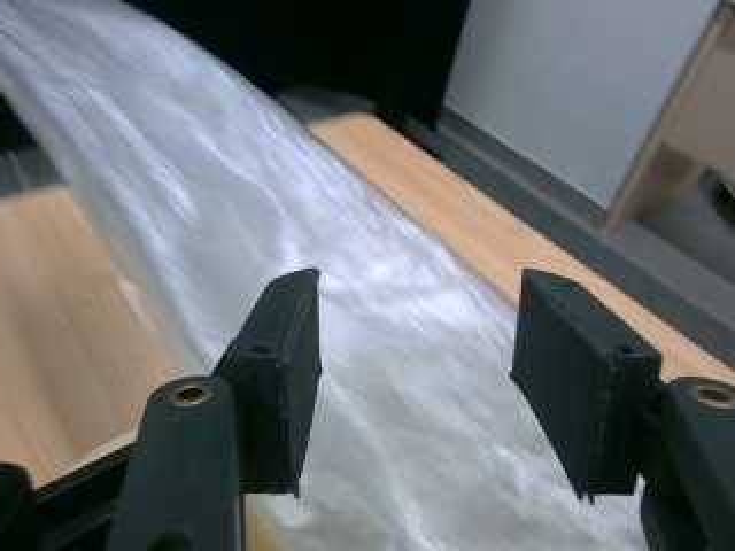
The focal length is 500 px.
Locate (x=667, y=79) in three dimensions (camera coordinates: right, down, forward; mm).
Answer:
(769, -504, 1256)

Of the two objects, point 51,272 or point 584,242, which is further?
point 584,242

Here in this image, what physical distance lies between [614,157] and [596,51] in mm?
300

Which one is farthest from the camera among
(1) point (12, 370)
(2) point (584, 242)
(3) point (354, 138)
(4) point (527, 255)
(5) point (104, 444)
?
(2) point (584, 242)

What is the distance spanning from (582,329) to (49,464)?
1.078 ft

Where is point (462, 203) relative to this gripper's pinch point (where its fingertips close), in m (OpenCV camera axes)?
(0.093, -0.085, 0.427)

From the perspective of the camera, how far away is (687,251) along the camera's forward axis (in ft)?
4.98

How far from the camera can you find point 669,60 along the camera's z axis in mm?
1238

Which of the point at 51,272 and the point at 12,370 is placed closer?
the point at 12,370

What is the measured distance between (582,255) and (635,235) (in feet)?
0.80

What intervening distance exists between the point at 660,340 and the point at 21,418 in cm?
48.2

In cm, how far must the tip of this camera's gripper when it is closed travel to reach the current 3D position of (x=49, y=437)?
29.9

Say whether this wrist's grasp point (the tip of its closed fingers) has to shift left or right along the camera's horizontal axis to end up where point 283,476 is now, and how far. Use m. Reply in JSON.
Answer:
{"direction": "left", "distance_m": 0.023}

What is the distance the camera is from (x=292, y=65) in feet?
5.44

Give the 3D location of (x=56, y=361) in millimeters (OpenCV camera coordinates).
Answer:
(-214, 59, 346)

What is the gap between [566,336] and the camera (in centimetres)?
7.9

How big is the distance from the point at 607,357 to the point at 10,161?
1719 millimetres

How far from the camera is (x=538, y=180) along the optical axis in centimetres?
166.9

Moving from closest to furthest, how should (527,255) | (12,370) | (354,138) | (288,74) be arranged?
(12,370) → (527,255) → (354,138) → (288,74)

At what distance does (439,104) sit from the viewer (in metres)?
1.64

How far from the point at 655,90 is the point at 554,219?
447mm

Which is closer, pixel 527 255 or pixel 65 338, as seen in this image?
pixel 65 338

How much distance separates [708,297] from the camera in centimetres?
137.8

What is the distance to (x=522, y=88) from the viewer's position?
5.218 feet

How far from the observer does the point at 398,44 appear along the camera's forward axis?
149.1 cm

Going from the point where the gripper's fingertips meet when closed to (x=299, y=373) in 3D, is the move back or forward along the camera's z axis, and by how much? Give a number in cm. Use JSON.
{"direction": "back", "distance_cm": 3.3}

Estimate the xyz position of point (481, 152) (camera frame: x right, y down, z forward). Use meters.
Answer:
(0.417, -0.450, 1.816)
